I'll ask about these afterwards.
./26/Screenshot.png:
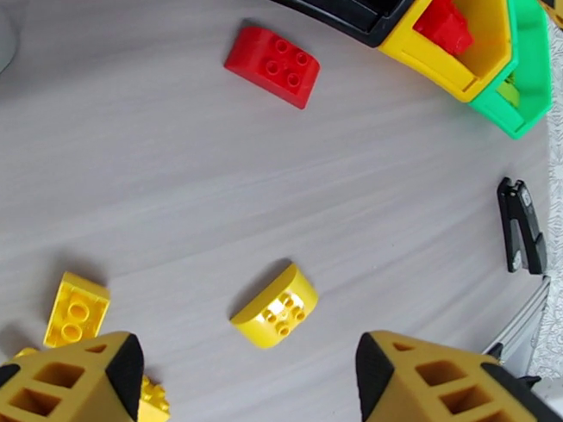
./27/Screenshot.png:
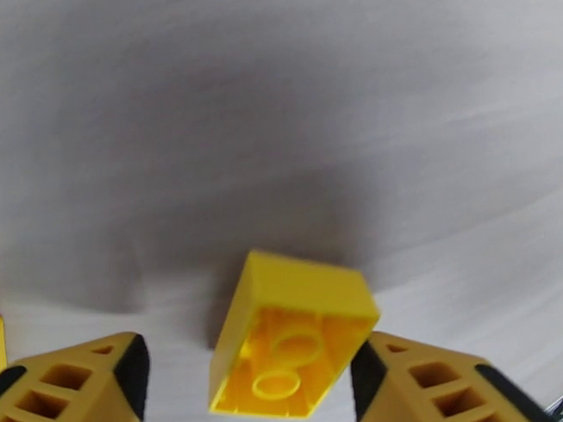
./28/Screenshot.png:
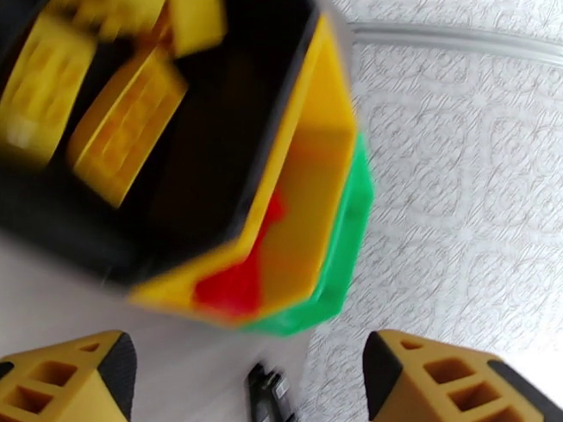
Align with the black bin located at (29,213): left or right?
Left

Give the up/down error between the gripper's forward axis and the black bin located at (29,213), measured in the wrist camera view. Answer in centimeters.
Up 3.0 cm

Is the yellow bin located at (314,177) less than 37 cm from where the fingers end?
Yes

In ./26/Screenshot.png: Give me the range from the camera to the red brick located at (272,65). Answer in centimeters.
22.1 cm

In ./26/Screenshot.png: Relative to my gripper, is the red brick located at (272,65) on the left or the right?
Right

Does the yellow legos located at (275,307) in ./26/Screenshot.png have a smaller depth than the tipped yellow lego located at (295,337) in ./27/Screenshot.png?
No

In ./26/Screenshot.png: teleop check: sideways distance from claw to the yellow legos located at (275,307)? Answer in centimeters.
Right 2.4 cm

